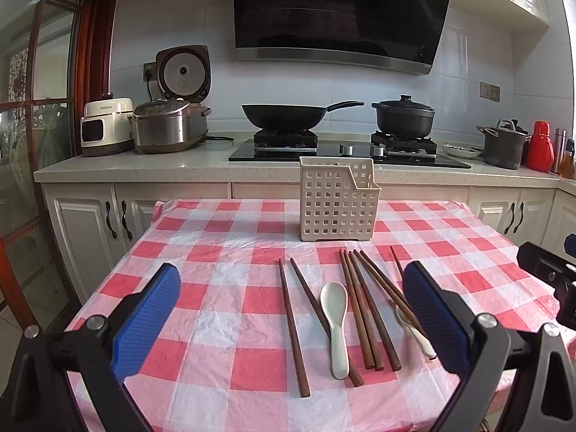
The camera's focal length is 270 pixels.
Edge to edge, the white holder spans 14 cm.
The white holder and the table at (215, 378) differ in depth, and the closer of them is the table.
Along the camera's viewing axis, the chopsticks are 31 cm out.
